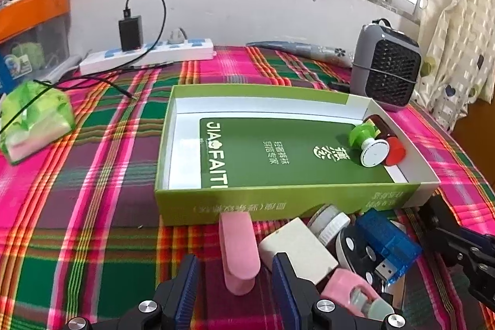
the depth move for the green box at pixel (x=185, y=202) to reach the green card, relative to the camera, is farther
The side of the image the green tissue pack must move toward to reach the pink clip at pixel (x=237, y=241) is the right.
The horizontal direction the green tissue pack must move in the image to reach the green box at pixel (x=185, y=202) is right.
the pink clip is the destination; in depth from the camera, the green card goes closer
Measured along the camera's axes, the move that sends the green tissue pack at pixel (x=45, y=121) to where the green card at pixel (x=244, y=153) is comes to 21 cm right, 4 cm down and 2 cm forward.
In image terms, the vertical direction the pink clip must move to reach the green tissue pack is up.
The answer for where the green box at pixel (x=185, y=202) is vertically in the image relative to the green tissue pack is down.
